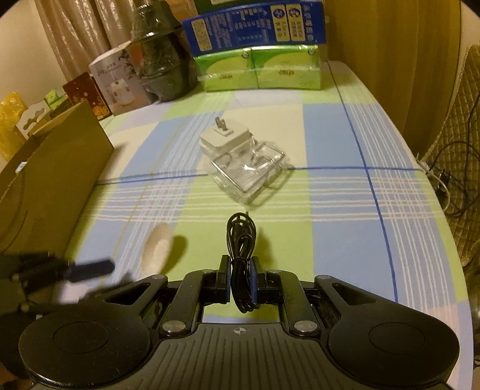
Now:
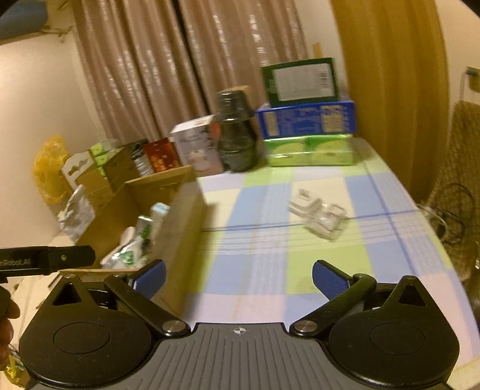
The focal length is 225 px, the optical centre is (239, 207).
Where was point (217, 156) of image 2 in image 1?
[140, 84]
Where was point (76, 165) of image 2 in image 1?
[32, 117]
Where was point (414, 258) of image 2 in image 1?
[403, 266]
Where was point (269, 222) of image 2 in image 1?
[170, 170]
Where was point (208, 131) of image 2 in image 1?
[126, 55]
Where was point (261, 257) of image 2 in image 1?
[140, 229]
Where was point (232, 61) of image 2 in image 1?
out of view
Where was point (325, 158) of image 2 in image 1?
[280, 79]
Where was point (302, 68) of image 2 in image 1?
out of view
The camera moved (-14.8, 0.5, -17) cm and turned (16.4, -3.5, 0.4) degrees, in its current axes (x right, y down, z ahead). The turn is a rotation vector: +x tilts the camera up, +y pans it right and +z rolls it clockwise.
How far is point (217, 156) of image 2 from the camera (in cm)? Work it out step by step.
Same point in image 1: (140, 84)
Lens distortion: too large to triangulate
Estimated depth: about 72.0 cm
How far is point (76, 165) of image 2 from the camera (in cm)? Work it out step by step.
Same point in image 1: (32, 117)
Lens distortion: too large to triangulate
Estimated depth: about 131.6 cm
